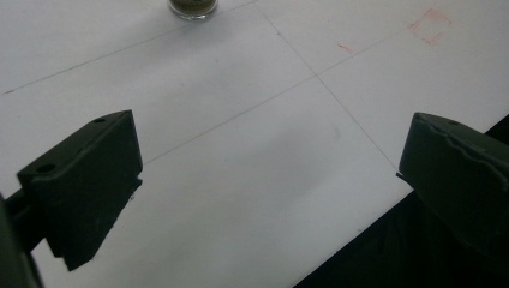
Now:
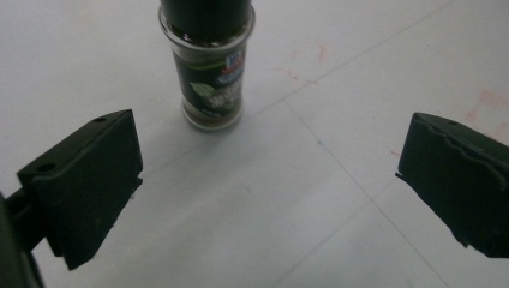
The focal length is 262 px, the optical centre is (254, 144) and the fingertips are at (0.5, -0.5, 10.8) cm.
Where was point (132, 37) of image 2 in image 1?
out of view
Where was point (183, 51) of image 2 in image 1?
out of view
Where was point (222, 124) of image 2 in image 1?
[199, 12]
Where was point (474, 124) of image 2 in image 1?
[415, 31]
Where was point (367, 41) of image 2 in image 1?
out of view
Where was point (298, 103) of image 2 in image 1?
[265, 6]
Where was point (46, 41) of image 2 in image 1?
out of view
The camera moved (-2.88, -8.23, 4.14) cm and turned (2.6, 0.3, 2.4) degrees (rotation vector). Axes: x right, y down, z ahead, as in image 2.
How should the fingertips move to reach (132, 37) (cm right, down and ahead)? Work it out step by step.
Same point in image 1: out of view, so can't triangulate
Estimated depth ≈ 20.7 cm
Right of the camera ≈ -9.8 cm
Down from the camera ≈ -8.5 cm
Offset = (right, down, depth) − fingertips = (-9.8, -8.5, 20.7) − (0.5, -0.5, 10.8) = (-10.3, -8.0, 9.9) cm
Would closing now pinch that exact spot? no
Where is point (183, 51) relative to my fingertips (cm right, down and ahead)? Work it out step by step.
Same point in image 1: out of view, so can't triangulate
Estimated depth ≈ 11.4 cm
Right of the camera = (x − centre x) × depth / focal length = (183 − 254) × 11.4 / 262 = -3.1 cm
Down from the camera = (y − centre y) × depth / focal length = (51 − 144) × 11.4 / 262 = -4.0 cm
Offset = (right, down, depth) − fingertips = (-3.1, -4.0, 11.4) − (0.5, -0.5, 10.8) = (-3.6, -3.5, 0.6) cm
Would closing now pinch that exact spot? no
